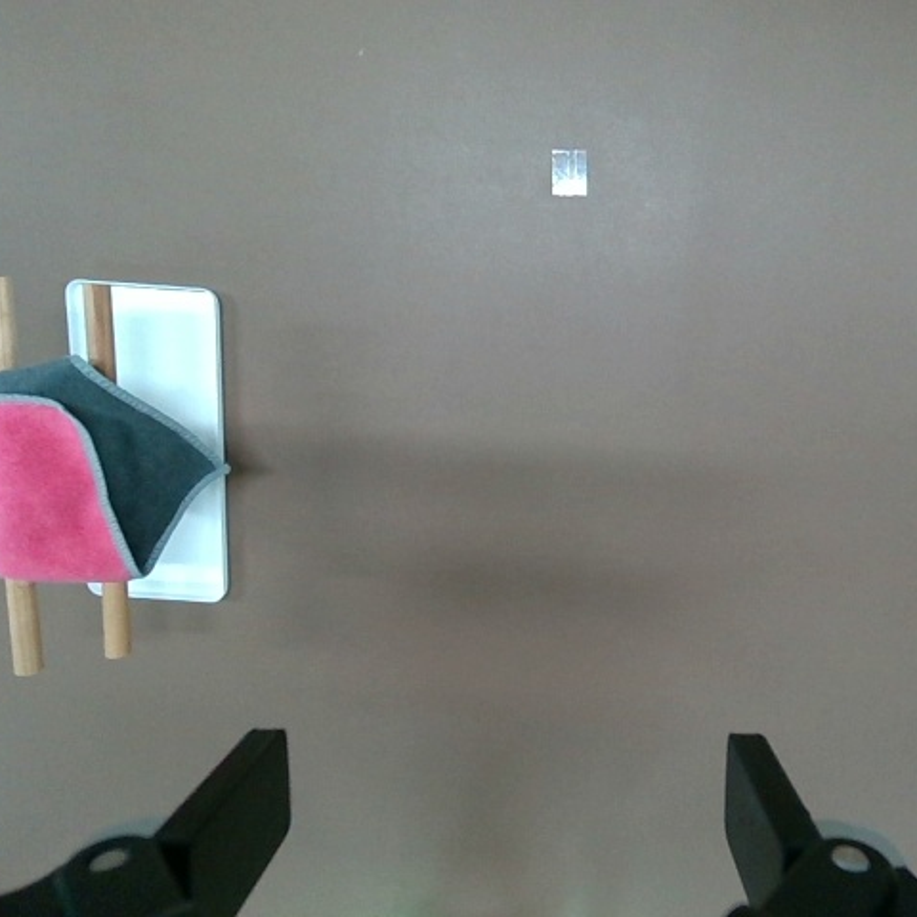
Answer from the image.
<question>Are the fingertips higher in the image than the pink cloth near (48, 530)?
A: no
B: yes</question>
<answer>A</answer>
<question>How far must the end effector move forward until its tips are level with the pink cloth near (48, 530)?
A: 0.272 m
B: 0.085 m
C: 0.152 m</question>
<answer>A</answer>
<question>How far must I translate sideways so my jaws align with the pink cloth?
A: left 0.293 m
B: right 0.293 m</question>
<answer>A</answer>
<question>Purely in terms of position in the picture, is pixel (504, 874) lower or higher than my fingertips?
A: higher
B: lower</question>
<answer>B</answer>
